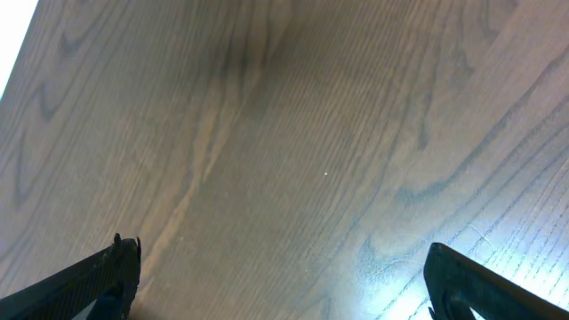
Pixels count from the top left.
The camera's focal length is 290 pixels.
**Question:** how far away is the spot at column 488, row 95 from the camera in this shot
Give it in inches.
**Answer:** 10

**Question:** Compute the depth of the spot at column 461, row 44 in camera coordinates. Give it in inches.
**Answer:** 10

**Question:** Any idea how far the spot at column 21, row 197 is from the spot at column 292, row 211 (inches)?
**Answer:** 16

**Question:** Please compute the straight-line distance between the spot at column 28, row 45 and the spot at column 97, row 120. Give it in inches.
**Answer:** 7

